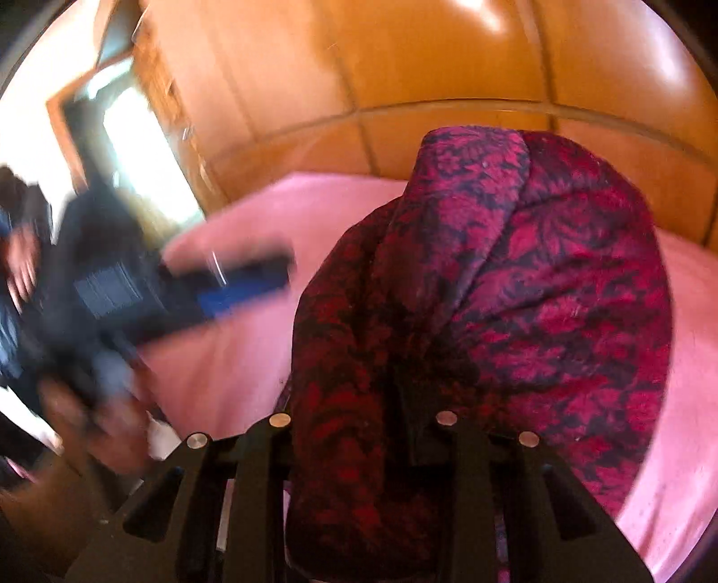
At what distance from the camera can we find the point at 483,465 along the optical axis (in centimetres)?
5.6

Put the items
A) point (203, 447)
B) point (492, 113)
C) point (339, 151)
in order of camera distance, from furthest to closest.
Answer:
1. point (339, 151)
2. point (492, 113)
3. point (203, 447)

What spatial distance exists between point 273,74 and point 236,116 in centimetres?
19.3

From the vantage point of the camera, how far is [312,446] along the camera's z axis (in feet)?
0.225

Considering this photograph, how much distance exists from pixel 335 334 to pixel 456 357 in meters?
0.056

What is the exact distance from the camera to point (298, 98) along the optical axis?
46.7 centimetres

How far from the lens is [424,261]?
0.119 m

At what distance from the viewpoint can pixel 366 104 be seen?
420 mm

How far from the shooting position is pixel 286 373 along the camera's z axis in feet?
0.678

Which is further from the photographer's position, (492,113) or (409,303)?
(492,113)

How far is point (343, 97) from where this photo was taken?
427 mm

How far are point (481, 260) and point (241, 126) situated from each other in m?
0.754

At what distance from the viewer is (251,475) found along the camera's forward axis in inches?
2.25

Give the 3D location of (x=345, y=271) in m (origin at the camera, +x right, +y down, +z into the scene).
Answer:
(-0.007, -0.015, 0.135)

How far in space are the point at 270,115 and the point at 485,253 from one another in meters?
0.649

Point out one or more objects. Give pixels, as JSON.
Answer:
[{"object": "cloth", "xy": [515, 278]}]

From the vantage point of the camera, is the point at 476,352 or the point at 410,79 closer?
the point at 476,352

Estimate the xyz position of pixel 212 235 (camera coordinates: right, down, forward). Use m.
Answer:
(-0.273, -0.122, 0.452)
